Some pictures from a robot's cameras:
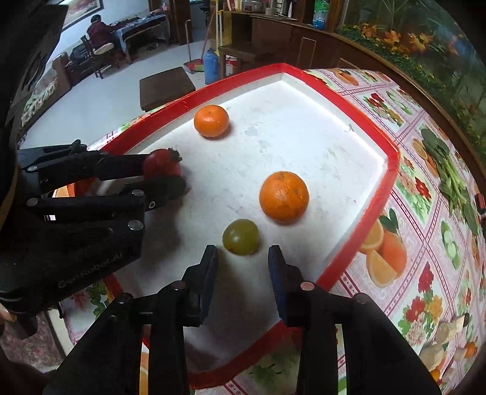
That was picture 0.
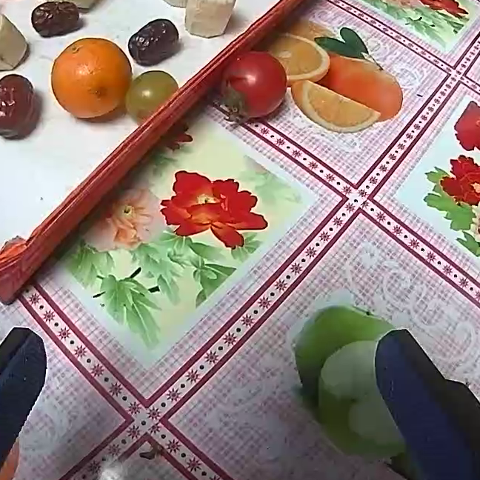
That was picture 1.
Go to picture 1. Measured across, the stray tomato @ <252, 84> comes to 0.033 m.
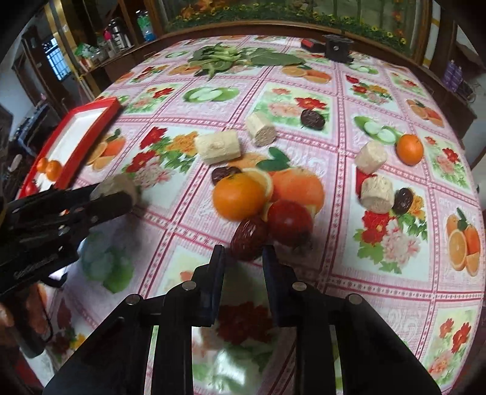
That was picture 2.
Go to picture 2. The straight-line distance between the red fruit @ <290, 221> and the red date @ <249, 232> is 0.026 m.
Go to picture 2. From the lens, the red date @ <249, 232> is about 0.116 m away.
